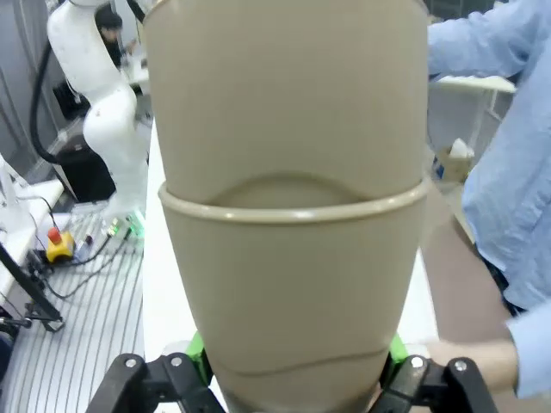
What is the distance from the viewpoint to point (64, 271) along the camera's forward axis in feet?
2.384

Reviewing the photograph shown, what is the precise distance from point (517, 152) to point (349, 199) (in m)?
0.519

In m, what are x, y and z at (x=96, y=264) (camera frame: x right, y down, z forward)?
(-0.494, 0.131, 0.746)

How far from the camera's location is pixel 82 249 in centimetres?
76.9

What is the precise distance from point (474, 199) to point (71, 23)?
0.880 m

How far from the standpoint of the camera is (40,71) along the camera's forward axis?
0.495 m

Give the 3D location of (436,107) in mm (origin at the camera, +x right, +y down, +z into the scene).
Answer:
(1927, -1320, 3194)

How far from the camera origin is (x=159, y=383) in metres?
0.083

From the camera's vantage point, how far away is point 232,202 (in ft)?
0.199

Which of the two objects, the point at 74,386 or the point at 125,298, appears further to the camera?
the point at 125,298

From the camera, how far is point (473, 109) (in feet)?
10.423

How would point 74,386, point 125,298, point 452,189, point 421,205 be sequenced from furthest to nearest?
point 452,189 > point 125,298 > point 74,386 > point 421,205

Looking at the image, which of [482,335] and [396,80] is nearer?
[396,80]

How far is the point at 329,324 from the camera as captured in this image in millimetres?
70

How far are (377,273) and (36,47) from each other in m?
4.404

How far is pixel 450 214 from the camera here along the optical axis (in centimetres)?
62.4

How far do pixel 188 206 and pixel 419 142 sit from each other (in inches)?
2.08

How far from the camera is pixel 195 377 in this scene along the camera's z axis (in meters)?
0.084

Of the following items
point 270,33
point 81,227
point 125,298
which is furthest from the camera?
point 81,227

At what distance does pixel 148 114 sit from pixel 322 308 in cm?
254.8

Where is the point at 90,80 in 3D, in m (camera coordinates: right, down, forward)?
(-0.403, -0.297, 0.540)

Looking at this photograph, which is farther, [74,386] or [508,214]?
[74,386]

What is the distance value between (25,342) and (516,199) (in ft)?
3.653
